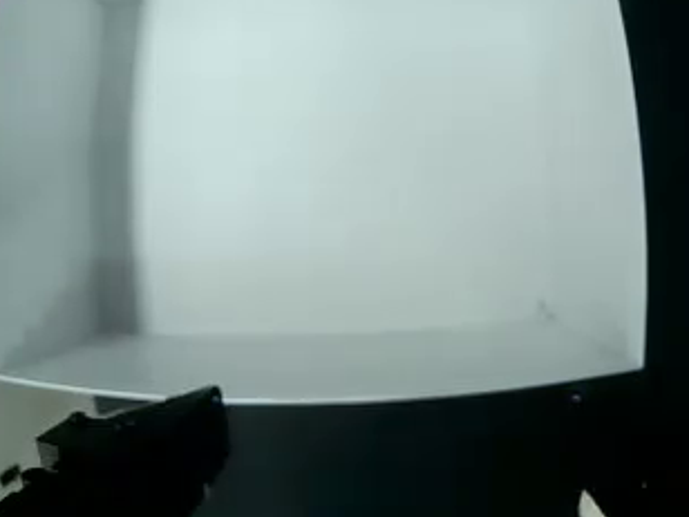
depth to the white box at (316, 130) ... 33.9 cm
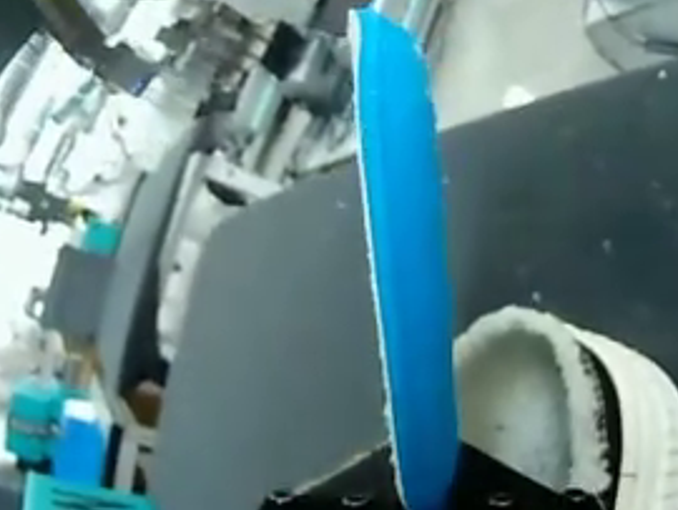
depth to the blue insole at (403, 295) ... 7.8 cm
